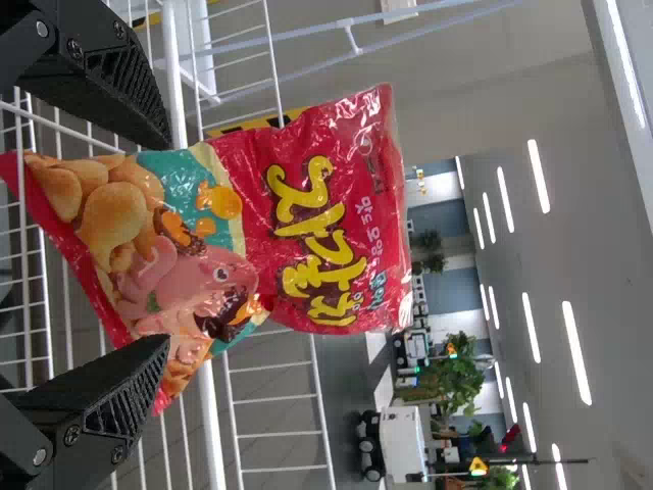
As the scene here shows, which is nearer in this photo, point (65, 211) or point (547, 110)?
point (65, 211)

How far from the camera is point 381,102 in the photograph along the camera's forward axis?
0.248 m

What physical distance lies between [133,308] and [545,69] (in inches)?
57.33

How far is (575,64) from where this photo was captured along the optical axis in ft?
4.153

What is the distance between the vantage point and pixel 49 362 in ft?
1.240

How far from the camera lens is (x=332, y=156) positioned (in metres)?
0.240

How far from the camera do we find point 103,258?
0.688ft

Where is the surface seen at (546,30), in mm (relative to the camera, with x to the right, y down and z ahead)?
(691, -661, 1242)

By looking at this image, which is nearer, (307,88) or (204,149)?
(204,149)

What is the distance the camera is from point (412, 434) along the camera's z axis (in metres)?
4.168

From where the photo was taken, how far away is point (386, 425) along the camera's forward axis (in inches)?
168.12

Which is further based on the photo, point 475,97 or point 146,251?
point 475,97

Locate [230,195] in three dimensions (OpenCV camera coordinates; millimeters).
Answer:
(-56, -27, 233)

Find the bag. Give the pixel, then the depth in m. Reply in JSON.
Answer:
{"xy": [234, 224], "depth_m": 0.230}

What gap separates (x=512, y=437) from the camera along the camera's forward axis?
203.75 inches

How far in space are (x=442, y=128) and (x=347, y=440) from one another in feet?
12.138

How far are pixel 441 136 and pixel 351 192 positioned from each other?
1595mm

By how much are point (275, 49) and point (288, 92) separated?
0.187 meters
